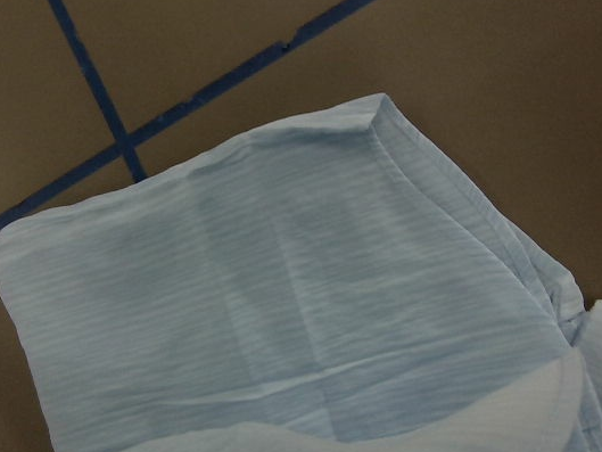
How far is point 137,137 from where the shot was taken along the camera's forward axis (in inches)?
13.79

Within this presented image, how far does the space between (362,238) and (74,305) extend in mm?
202

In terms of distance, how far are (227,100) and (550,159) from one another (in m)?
0.194

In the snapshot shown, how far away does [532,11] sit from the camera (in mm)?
297

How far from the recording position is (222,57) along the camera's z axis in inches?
13.23

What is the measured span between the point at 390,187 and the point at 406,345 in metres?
0.093

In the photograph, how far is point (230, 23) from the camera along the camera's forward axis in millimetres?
335

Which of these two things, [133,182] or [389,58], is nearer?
[389,58]

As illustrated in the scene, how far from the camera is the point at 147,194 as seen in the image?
34.2 centimetres

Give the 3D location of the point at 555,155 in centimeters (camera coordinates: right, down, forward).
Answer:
(14.1, -3.9, 29.5)

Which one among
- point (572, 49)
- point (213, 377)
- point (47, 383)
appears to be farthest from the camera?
point (47, 383)

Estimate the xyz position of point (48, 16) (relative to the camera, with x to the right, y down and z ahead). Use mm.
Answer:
(-177, -147, 364)

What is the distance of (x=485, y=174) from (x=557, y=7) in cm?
9.9

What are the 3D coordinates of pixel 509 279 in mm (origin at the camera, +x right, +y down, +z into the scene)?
(117, 30, 298)

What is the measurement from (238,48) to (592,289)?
0.251m

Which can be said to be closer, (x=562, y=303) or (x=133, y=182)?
(x=562, y=303)

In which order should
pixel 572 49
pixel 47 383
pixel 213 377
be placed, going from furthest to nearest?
pixel 47 383, pixel 213 377, pixel 572 49

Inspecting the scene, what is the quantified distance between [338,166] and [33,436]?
0.285 m

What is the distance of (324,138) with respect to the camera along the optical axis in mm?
317

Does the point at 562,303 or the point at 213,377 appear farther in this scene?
the point at 213,377

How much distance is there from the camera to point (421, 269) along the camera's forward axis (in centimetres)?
30.8

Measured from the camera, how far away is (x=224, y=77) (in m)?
0.336

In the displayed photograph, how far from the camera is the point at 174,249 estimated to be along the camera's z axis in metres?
0.339
